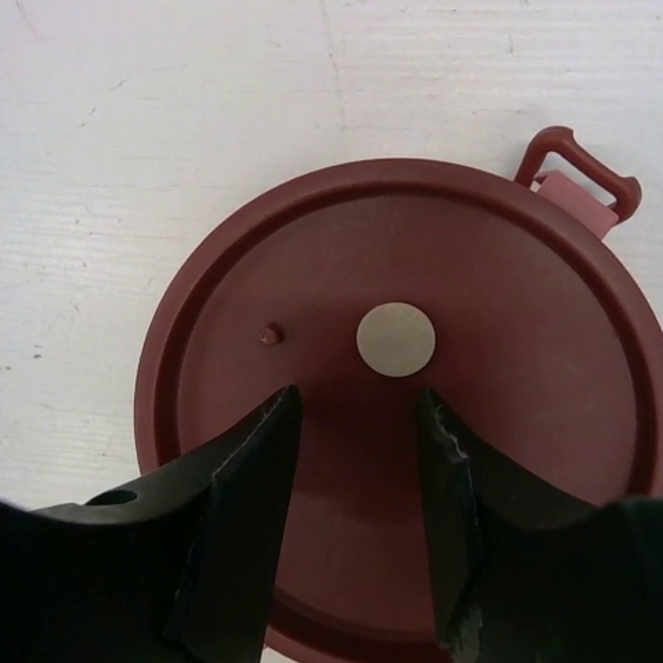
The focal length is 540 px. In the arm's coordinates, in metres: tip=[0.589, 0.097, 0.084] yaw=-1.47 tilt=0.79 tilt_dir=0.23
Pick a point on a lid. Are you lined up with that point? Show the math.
Lid: pixel (550, 358)
Going straight down, the gripper lands at: (359, 397)
Gap right in the picture ≈ 0.052 m
Gap up in the picture ≈ 0.013 m
Picture right, in the arm's axes = (cos(yaw), sin(yaw)) = (cos(-1.47), sin(-1.47)) = (0.101, -0.995)
Picture up, in the arm's axes = (-sin(yaw), cos(yaw)) = (0.995, 0.101)
Move = gap right × picture right + gap up × picture up = 0.052 × (0.101, -0.995) + 0.013 × (0.995, 0.101) = (0.018, -0.050) m
New position = tip + move = (0.589, 0.097) + (0.018, -0.050) = (0.607, 0.047) m
Length of the move = √(0.018² + (-0.050)²) = 0.053 m
Lined up (within 0.02 m)? 0.053 ≥ 0.02, so no
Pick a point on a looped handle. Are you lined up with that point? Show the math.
Looped handle: pixel (555, 138)
Going straight down, the gripper lands at: (359, 397)
Gap right in the picture ≈ 0.055 m
Gap up in the picture ≈ 0.076 m
Picture right, in the arm's axes = (cos(yaw), sin(yaw)) = (cos(-1.47), sin(-1.47)) = (0.101, -0.995)
Picture up, in the arm's axes = (-sin(yaw), cos(yaw)) = (0.995, 0.101)
Move = gap right × picture right + gap up × picture up = 0.055 × (0.101, -0.995) + 0.076 × (0.995, 0.101) = (0.081, -0.047) m
New position = tip + move = (0.589, 0.097) + (0.081, -0.047) = (0.670, 0.050) m
Length of the move = √(0.081² + (-0.047)²) = 0.094 m
Lined up (within 0.02 m)? 0.094 ≥ 0.02, so no
